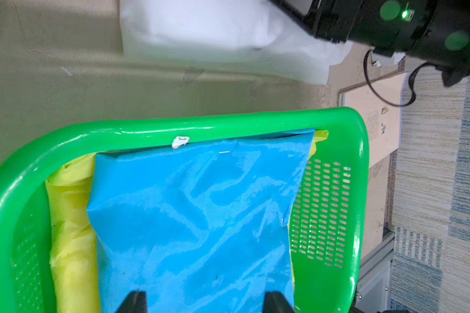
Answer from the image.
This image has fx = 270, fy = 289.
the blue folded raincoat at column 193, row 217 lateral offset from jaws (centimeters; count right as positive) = -1.4
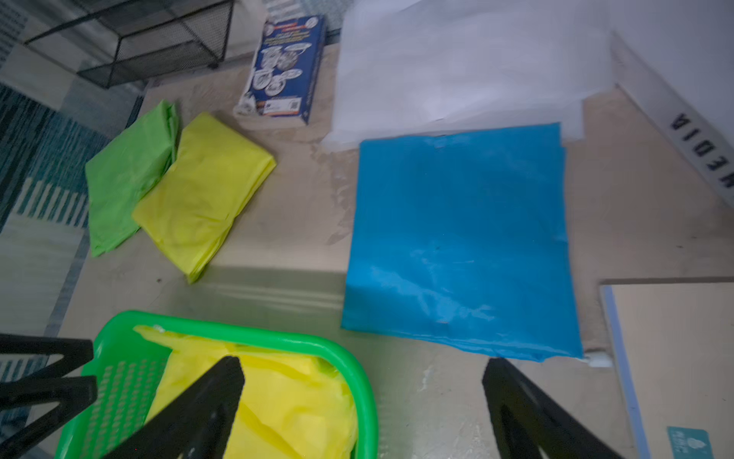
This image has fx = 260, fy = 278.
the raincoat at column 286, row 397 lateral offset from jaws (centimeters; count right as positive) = -8.4
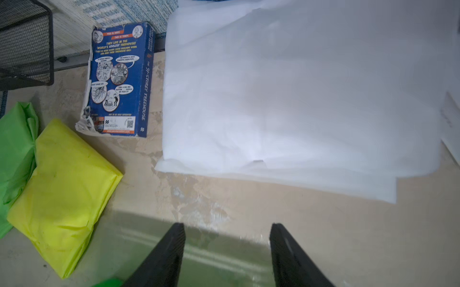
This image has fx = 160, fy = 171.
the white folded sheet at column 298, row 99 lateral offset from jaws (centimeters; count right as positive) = 7.9
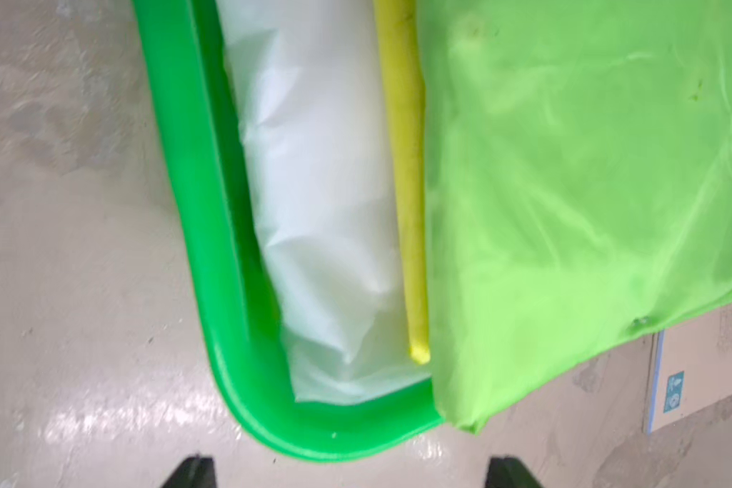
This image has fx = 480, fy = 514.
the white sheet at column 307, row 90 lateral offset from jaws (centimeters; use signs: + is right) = -2.1
